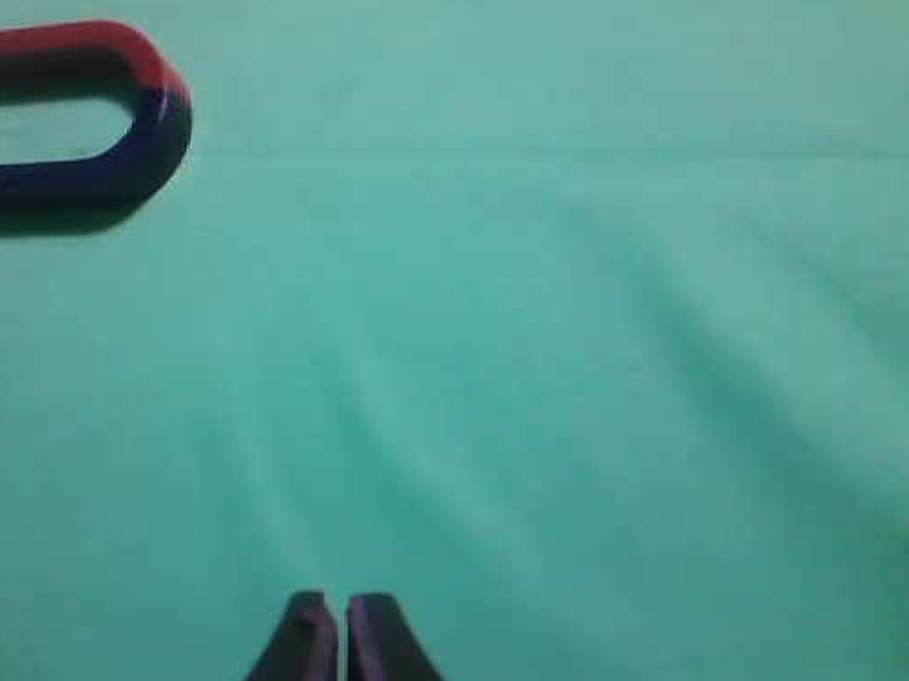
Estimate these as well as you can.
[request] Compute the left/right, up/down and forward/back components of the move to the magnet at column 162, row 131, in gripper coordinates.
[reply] left by 5.5 cm; up by 2.8 cm; forward by 21.7 cm
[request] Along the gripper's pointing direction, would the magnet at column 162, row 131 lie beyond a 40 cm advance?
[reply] no
